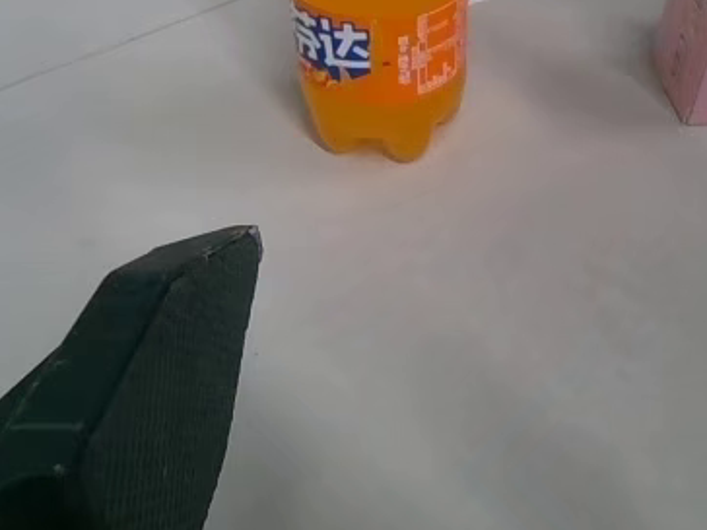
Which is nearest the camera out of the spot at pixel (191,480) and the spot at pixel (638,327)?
the spot at pixel (191,480)
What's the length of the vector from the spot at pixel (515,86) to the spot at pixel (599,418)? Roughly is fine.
14 cm
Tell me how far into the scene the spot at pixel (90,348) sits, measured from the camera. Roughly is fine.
7 cm
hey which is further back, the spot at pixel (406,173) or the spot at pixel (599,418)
the spot at pixel (406,173)
